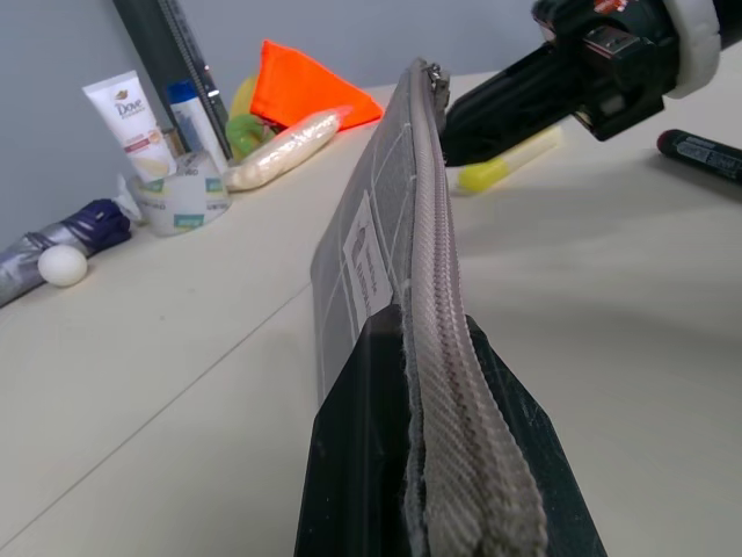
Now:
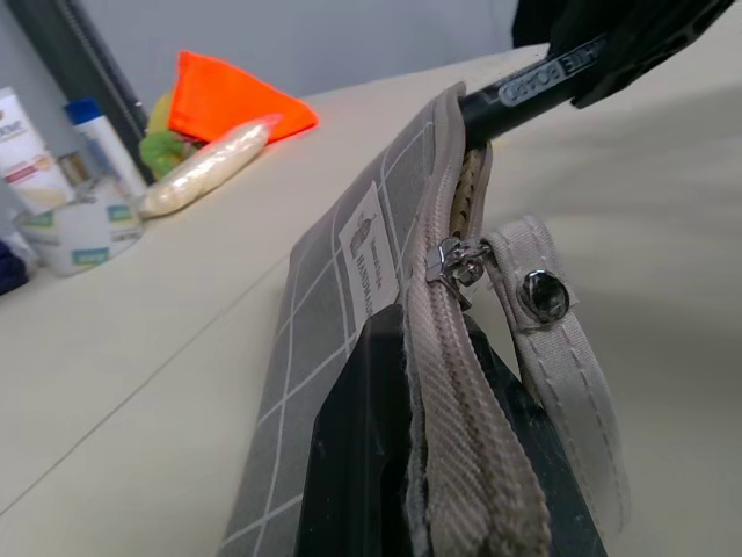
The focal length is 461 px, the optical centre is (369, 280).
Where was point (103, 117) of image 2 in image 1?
[197, 99]
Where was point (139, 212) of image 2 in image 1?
[227, 186]
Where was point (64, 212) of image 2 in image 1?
[173, 181]
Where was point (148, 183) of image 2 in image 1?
[228, 160]
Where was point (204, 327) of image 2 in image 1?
[304, 284]
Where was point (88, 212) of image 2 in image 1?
[191, 183]
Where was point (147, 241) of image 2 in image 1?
[234, 213]
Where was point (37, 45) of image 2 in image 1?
[132, 27]
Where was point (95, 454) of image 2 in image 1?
[231, 368]
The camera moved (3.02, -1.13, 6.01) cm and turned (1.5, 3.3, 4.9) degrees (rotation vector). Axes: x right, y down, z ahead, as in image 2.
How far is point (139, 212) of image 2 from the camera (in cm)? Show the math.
Match in image 1: (227, 186)
Lens distortion: small
Corrected for the turn = (227, 186) rotated by (-1.5, -3.3, -4.9) degrees = (191, 211)
Parallax in x = 191 − 139 = 52 px
Pixels from centre = 191 − 369 = -178 px
Depth = (focal length × move right − pixels from centre × move ahead) / parallax = (461 × 3.02 − (-178) × 6.01) / 52 = (1392.22 − (-1069.78)) / 52 = 2462 / 52 = 47.3 cm
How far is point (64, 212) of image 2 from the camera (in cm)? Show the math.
Match in image 1: (173, 181)
Lens distortion: small
Corrected for the turn = (173, 181) rotated by (-1.5, -3.3, -4.9) degrees = (134, 210)
Parallax in x = 134 − 64 = 70 px
Pixels from centre = 134 − 369 = -235 px
Depth = (focal length × move right − pixels from centre × move ahead) / parallax = (461 × 3.02 − (-235) × 6.01) / 70 = (1392.22 − (-1412.35)) / 70 = 2804.57 / 70 = 40.1 cm
